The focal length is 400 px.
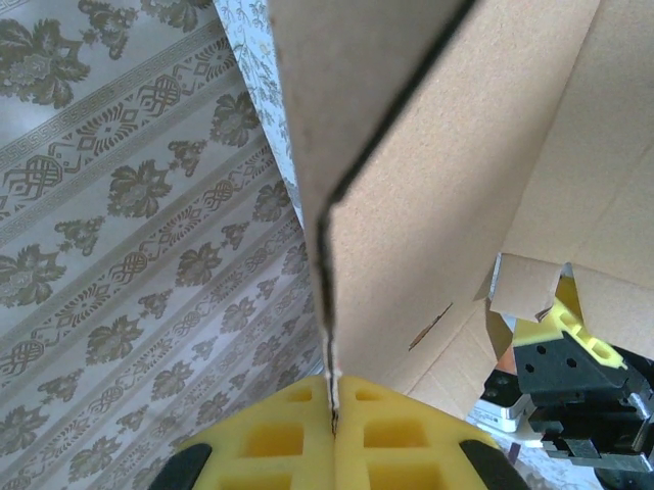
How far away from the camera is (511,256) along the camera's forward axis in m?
0.238

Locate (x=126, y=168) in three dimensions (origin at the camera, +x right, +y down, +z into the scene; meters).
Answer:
(-0.205, -0.076, 0.399)

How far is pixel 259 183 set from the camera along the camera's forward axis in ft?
1.778

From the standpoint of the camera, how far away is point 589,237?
0.674 ft

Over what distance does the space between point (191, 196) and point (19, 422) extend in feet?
1.026

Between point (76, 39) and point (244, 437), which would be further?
point (76, 39)

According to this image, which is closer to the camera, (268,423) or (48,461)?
(268,423)

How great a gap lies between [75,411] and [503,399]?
19.39 inches

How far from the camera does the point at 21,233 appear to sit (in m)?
0.357

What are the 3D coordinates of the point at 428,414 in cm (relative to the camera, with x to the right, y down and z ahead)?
(1.8, 3.1, 7.2)

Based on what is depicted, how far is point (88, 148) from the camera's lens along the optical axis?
1.199 feet

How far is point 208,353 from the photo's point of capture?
0.627 metres

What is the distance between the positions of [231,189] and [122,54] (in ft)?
0.648

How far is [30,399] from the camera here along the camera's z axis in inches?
17.12

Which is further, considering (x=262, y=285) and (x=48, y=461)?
(x=262, y=285)

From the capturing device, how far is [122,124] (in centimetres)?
37.7

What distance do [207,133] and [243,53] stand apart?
9.9 centimetres
